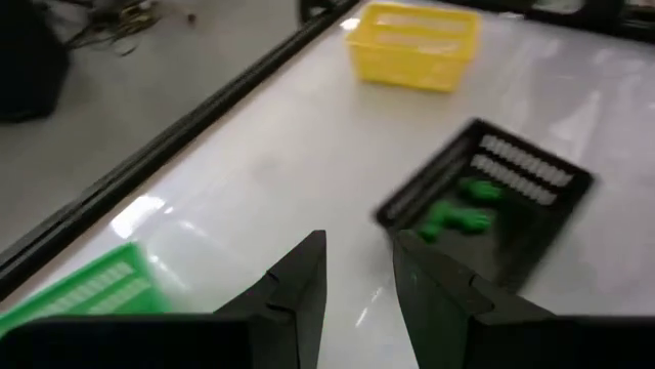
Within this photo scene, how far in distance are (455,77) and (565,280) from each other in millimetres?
249

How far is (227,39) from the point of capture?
220.0cm

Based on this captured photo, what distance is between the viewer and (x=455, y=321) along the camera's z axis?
64mm

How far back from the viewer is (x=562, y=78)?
421 mm

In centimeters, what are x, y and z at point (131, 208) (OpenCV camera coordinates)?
(-20.7, 2.2, 34.2)

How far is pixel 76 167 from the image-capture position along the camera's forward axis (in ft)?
5.22

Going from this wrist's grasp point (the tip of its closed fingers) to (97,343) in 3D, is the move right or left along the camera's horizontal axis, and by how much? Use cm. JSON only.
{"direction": "left", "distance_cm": 3.5}

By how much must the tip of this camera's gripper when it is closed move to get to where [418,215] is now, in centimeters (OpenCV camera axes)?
(7.0, 0.7, 19.3)

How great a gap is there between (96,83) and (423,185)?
239.5cm

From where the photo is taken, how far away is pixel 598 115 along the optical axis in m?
0.38

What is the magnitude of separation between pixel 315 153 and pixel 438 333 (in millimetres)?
312

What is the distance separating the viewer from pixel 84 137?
1.72 metres

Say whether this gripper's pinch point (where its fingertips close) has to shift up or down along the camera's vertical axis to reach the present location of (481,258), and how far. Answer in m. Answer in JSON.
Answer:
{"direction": "down", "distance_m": 0.041}

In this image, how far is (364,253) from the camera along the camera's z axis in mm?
295

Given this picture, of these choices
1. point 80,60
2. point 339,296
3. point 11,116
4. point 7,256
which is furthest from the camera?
point 80,60

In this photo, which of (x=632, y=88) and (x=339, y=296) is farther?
(x=632, y=88)

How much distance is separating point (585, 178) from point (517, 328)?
0.28 meters

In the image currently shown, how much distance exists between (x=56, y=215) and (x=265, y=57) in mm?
315

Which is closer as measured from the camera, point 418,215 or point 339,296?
point 339,296

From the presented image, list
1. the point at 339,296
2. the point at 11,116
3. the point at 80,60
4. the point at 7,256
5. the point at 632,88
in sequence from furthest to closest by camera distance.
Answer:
the point at 80,60
the point at 11,116
the point at 632,88
the point at 7,256
the point at 339,296

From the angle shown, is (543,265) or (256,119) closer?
(543,265)

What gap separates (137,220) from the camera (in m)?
0.33

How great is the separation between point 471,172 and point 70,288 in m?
0.35

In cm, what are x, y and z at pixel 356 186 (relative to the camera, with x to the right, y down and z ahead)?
(2.7, -0.1, 34.2)

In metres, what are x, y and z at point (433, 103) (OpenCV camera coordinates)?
(0.128, -0.105, 0.412)

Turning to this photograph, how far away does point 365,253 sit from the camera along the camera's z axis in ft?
0.97

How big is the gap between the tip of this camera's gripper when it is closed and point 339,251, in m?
0.19
